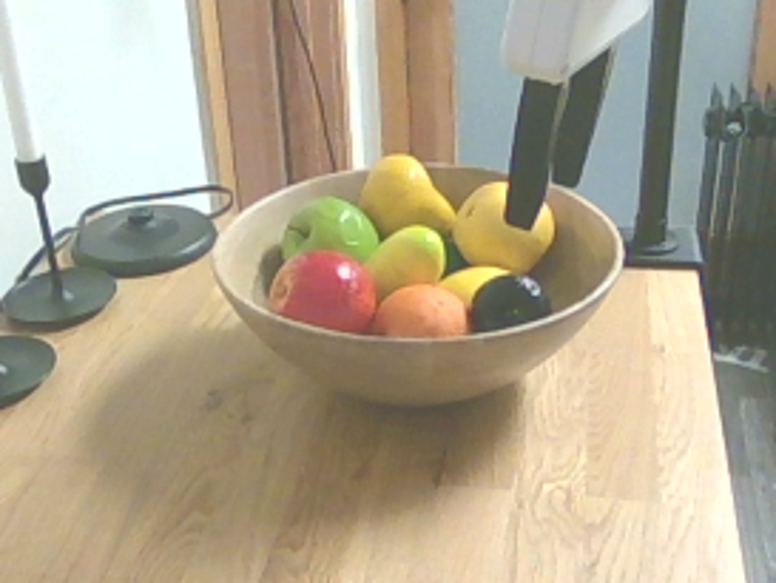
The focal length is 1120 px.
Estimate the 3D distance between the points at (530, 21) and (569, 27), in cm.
2.0
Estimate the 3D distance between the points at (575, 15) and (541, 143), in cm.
8.9
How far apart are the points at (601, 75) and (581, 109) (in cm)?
2.5
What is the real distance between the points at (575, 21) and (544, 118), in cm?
7.1
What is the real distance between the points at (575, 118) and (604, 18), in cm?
10.4
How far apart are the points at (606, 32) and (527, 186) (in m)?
0.10
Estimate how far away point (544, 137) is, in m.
0.63
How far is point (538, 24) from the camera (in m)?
0.56
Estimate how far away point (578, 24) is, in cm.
56.9
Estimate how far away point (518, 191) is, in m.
0.65
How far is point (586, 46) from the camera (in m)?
0.60
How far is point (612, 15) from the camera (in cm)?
63.4
